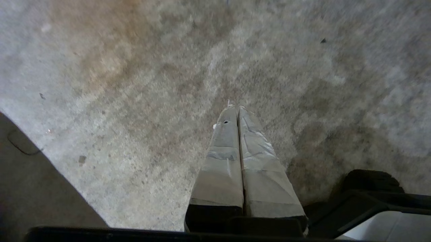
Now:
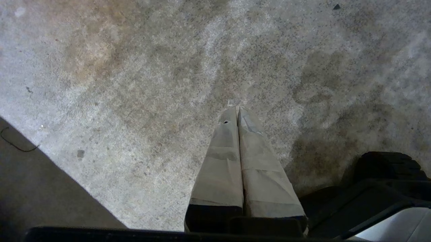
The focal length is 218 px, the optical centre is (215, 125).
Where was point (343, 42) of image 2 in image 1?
[330, 71]
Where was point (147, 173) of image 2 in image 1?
[145, 182]
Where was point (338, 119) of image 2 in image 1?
[326, 139]
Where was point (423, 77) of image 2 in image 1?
[399, 105]
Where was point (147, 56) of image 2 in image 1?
[156, 73]
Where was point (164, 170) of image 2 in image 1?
[161, 180]
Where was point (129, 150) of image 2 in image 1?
[130, 158]
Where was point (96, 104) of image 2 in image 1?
[103, 113]
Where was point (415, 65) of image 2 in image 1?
[392, 94]
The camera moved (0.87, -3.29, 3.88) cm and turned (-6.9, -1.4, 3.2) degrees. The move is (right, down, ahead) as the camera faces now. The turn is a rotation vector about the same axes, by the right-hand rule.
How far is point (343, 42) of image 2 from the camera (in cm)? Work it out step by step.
Same point in image 1: (330, 71)
Lens distortion: small
With the camera's turn undone = (330, 71) rotated by (6.9, 1.4, -3.2) degrees = (338, 34)
Disparity in y = 34 - 42 = -8 px, too small to triangulate
Depth by eye ≈ 46.4 cm
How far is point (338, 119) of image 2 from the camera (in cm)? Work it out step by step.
Same point in image 1: (326, 139)
Lens distortion: small
With the camera's turn undone = (326, 139) rotated by (6.9, 1.4, -3.2) degrees = (333, 106)
Disparity in y = 106 - 119 = -13 px
Pixels from centre = 106 - 125 = -19 px
Depth = (focal length × move down - pixels from centre × move ahead) / disparity = (218 × (-3.29) - (-19) × 3.88) / (-13) = (-717.22 - (-73.72)) / (-13) = -643.5 / (-13) = 49.5 cm
